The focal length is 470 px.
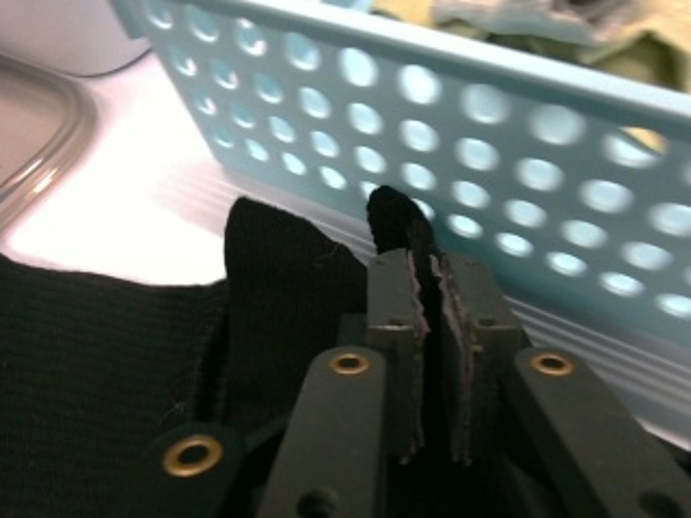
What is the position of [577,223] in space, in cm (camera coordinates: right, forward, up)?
(5.6, 10.9, 0.9)

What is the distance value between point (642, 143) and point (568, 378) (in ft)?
0.159

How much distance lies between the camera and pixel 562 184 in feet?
0.333

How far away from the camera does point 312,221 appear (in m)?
0.168

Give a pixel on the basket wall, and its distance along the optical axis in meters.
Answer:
(594,184), 0.097 meters

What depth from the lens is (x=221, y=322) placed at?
13.7 centimetres

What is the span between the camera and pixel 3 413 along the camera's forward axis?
139 mm

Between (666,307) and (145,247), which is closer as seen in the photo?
(666,307)

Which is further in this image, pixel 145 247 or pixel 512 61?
pixel 145 247

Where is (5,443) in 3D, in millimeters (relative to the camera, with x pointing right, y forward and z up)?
(-92, 134, -50)

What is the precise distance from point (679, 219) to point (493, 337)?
5.2 cm

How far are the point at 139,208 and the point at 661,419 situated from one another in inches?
7.27

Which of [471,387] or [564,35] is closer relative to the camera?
[471,387]

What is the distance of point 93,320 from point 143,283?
0.018m

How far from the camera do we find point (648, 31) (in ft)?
0.519

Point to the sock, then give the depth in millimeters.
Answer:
(396, 221), 127 millimeters

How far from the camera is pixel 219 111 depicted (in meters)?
0.151

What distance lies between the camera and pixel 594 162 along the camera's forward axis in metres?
0.092

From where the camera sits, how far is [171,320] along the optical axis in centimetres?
14.9
